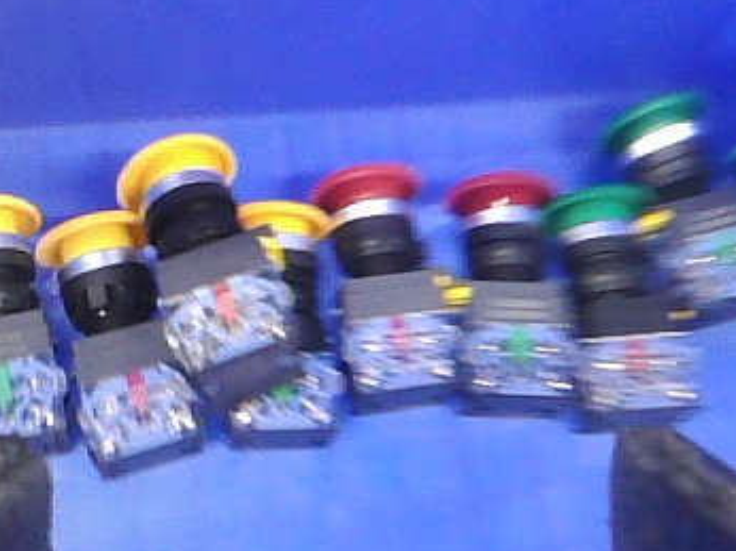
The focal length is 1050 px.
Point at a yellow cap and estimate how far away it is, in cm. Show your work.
Pixel: (184, 152)
Edge pixels: (118, 188), (230, 148)
Span in the image = √((230 - 118)² + (188 - 148)²) = 119 px
Real span ≈ 3.7 cm
Distance from the camera = focal length × real span / span in the image = 1050 × 3.7 / 119 = 32.6 cm
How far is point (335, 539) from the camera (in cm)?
32.5
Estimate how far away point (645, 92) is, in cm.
40.9
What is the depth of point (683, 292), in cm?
34.9
